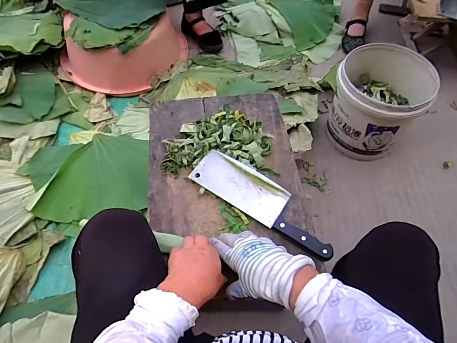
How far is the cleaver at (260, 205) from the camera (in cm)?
60.8
